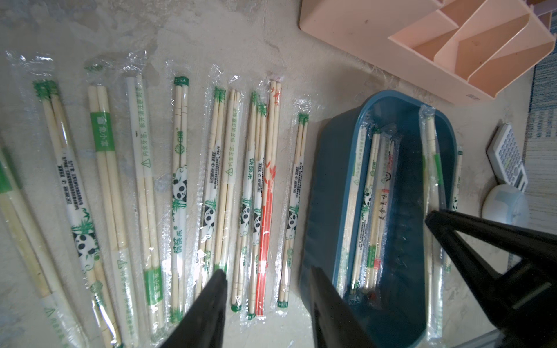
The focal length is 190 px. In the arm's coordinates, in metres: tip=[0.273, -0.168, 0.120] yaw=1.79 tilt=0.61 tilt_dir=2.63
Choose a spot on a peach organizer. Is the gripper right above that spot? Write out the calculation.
Peach organizer: pixel (459, 47)
Going straight down, the gripper lands at: (227, 223)
Error right in the image ≈ 0.310 m
Error up in the image ≈ 0.199 m
Image right, in the arm's axes = (cos(yaw), sin(yaw)) = (cos(1.79), sin(1.79)) = (-0.217, 0.976)
Image up, in the arm's axes = (-sin(yaw), cos(yaw)) = (-0.976, -0.217)
Move = error right * image right + error up * image up = 0.310 * (-0.217, 0.976) + 0.199 * (-0.976, -0.217) = (-0.261, 0.259) m
Goal = tip + move = (0.273, -0.168) + (-0.261, 0.259) = (0.012, 0.091) m
Distance to move = sqrt((-0.261)^2 + 0.259^2) = 0.368 m
Lined up (within 0.02 m)? 0.368 >= 0.02, so no
